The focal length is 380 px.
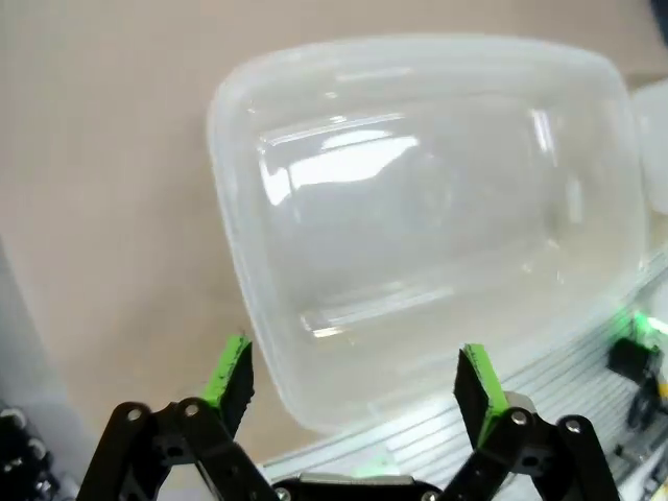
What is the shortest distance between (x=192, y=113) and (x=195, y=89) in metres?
0.019

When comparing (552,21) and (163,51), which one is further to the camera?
(552,21)

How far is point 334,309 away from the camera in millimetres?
288

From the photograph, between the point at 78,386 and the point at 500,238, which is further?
the point at 500,238

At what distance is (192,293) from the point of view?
264 millimetres

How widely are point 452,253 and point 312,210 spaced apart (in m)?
0.129

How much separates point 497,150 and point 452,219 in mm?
86

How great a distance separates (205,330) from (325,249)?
4.25 inches

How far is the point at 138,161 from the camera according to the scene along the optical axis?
0.244 m

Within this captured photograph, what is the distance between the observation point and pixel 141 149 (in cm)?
24.4

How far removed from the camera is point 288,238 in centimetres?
27.1

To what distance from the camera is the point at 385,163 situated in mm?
287

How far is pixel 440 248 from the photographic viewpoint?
31.0 centimetres

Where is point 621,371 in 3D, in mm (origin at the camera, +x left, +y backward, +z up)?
(-569, -546, -216)

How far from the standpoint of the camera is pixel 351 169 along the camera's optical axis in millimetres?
279

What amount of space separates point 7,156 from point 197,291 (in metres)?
0.190

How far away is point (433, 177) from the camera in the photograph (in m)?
0.300

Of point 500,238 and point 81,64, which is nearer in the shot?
point 81,64

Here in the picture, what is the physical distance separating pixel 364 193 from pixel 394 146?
4.6 centimetres

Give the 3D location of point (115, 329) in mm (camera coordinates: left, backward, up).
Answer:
(156, -249, -52)

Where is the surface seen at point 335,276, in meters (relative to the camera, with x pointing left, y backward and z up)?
(-0.008, -0.285, -0.013)
